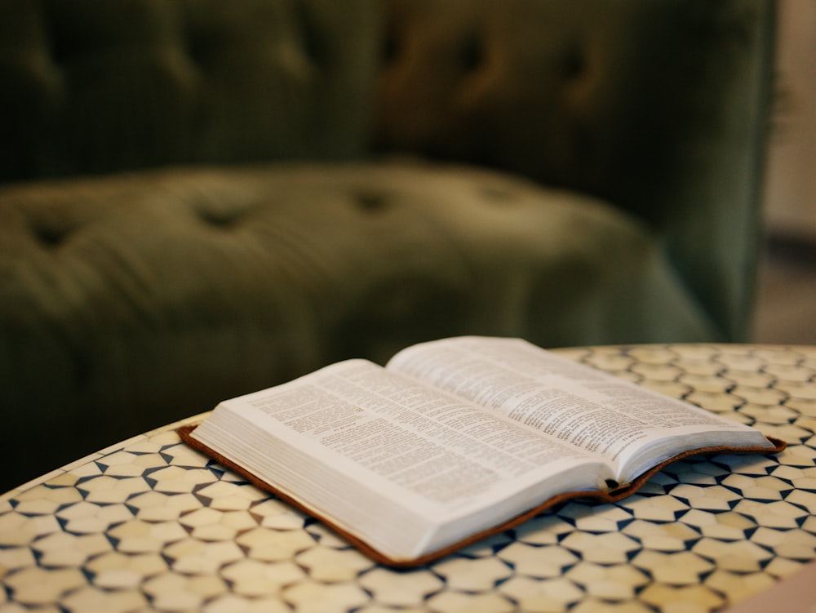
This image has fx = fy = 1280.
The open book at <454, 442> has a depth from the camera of 26.2 inches.
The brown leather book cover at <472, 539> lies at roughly 23.8 inches from the camera.
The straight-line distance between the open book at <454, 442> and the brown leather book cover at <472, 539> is 2.8 inches.
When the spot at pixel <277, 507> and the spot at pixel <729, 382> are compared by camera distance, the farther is the spot at pixel <729, 382>.
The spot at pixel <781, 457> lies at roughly 28.5 inches from the camera.
